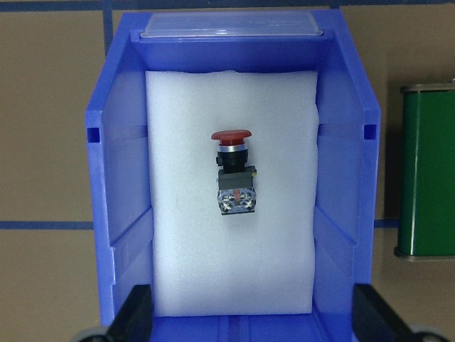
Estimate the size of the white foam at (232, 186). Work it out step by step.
Real size ≈ 25.4 cm
Edge pixels: (232, 71), (234, 313)
Size in pixels = √((234 - 232)² + (313 - 71)²) = 242 px
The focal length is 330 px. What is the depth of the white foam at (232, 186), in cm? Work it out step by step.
Distance = focal length · real size / size in pixels = 330 · 25.4 / 242 = 34.6 cm
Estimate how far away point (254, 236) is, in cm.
34.7
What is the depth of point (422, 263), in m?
0.383
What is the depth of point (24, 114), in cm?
36.1
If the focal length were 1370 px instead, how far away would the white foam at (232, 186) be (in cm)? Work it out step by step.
Distance = focal length · real size / size in pixels = 1370 · 25.4 / 242 = 143.8 cm
